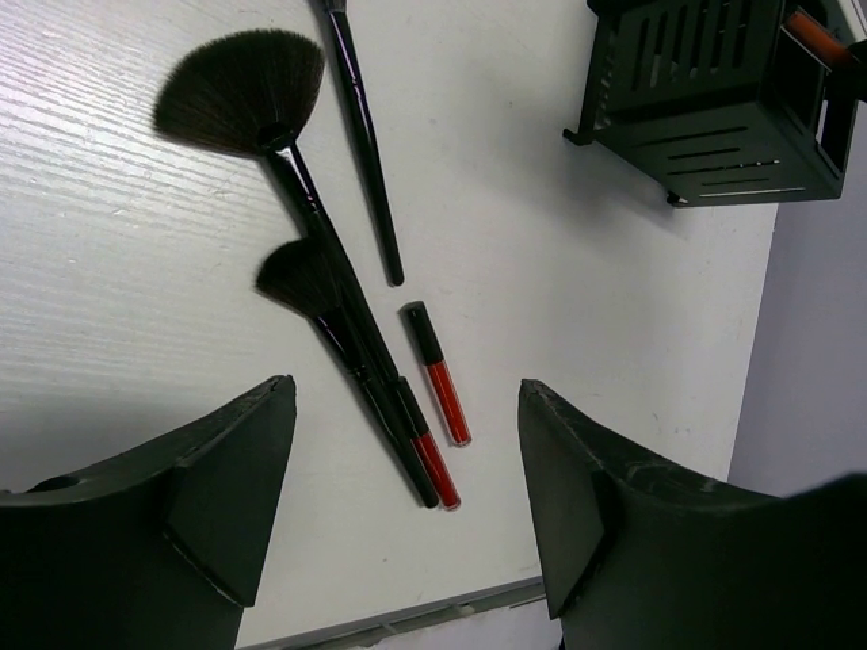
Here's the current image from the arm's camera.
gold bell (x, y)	not in view
